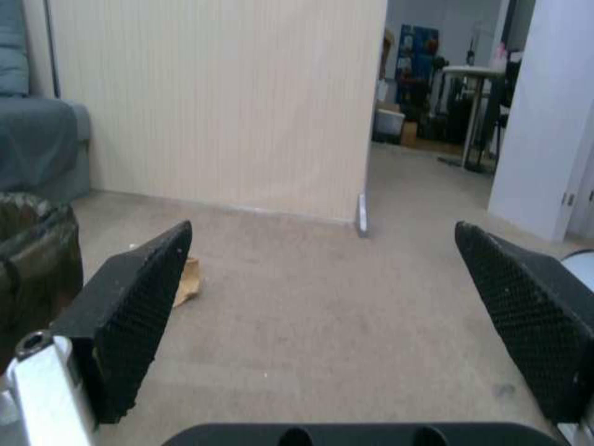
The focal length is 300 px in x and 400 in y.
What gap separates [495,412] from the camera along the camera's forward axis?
0.577m

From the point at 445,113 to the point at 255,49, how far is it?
457.3cm

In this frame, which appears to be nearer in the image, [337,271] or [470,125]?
[337,271]

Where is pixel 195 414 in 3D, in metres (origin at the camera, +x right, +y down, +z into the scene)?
(-0.168, 0.242, 0.498)

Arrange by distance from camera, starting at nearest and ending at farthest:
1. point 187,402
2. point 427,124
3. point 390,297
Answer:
point 187,402 < point 390,297 < point 427,124

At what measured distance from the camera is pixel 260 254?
3.354 feet

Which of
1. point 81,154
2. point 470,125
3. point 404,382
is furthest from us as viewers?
point 470,125

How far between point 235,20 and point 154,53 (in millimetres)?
351

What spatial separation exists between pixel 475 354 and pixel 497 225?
1139 mm

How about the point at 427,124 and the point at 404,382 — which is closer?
the point at 404,382

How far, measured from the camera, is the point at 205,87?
1.260 metres

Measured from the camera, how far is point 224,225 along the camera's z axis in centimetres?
118.3

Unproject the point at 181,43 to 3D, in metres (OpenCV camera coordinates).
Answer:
(-0.462, -0.534, 1.214)

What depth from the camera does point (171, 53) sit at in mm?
1227

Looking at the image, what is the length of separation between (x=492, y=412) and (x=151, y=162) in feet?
4.509

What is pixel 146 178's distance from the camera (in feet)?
4.505

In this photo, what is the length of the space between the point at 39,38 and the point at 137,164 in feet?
1.633

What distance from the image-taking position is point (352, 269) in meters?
1.012

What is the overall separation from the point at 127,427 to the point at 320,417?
1.034 ft

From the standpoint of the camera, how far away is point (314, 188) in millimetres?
1371

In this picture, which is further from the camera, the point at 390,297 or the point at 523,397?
the point at 390,297

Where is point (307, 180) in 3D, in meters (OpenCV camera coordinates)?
(0.049, -0.133, 1.362)

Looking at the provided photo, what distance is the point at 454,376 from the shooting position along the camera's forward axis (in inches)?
25.32
